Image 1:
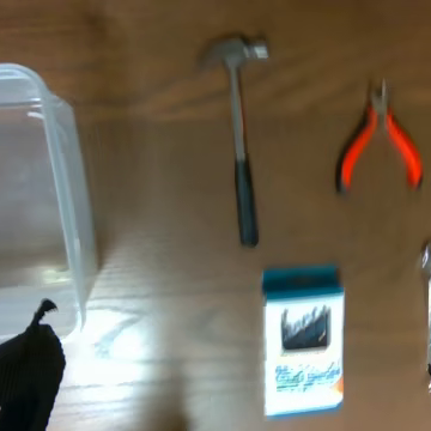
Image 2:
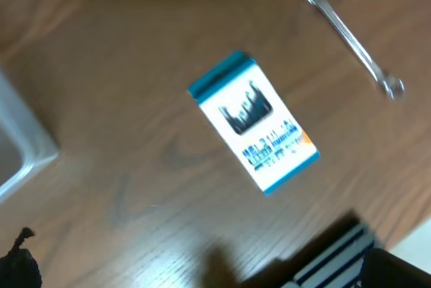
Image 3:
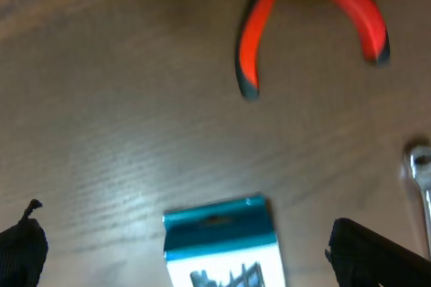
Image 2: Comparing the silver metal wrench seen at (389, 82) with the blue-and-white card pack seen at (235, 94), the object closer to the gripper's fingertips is the blue-and-white card pack.
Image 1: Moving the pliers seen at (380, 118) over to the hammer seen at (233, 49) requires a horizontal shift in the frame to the left.
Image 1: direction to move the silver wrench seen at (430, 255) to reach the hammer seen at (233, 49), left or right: left
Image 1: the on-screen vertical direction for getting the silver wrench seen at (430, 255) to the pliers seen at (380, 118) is up
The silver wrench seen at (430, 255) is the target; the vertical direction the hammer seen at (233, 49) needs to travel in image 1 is down.
